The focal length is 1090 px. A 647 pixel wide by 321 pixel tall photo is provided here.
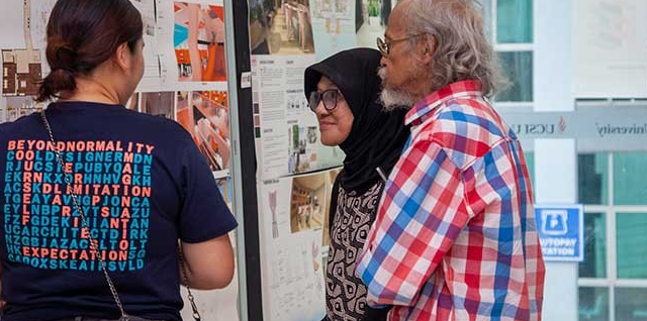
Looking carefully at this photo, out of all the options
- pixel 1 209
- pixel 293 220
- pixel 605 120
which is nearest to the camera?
pixel 1 209

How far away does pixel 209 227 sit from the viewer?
208 cm

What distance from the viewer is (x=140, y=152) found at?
200 centimetres

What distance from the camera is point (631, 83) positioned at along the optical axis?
5872 mm

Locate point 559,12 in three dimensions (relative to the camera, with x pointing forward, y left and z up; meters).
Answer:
(5.93, -1.28, 0.80)

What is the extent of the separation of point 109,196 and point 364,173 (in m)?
0.93

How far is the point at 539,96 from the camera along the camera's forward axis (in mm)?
5975

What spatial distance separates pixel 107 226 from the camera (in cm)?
199

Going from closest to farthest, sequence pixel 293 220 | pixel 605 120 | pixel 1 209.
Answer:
pixel 1 209 → pixel 293 220 → pixel 605 120

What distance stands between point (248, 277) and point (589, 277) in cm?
287

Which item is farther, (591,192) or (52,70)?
(591,192)

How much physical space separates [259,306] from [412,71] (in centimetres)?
171

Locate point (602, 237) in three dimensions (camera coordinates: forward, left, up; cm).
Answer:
(605, -154, -43)

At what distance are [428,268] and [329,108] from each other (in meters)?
0.90

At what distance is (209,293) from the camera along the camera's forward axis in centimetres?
363

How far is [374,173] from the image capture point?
9.04ft

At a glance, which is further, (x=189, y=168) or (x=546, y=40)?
(x=546, y=40)

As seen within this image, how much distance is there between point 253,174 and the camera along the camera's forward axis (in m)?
3.82

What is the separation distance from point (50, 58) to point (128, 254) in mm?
402

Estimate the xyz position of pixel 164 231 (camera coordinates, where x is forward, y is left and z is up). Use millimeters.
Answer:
(2029, 297, -133)

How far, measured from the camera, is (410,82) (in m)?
2.41

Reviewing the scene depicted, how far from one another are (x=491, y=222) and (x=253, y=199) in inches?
68.6
